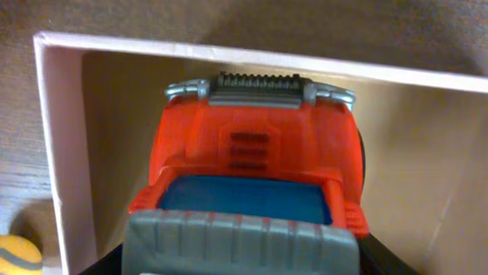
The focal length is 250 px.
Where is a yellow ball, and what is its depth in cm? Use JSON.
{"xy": [20, 257], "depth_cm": 18.0}
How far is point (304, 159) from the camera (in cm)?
7.3
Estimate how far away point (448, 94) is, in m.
0.14
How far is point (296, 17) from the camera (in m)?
0.14
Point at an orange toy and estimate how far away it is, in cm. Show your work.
Pixel: (277, 133)
Edges: (155, 137), (363, 160)
Size in pixels = sqrt((363 - 155)^2 + (160 - 137)^2) = 209 px
True size: about 6.6 cm
Distance = focal length * true size / size in pixels = 250 * 6.6 / 209 = 7.9 cm
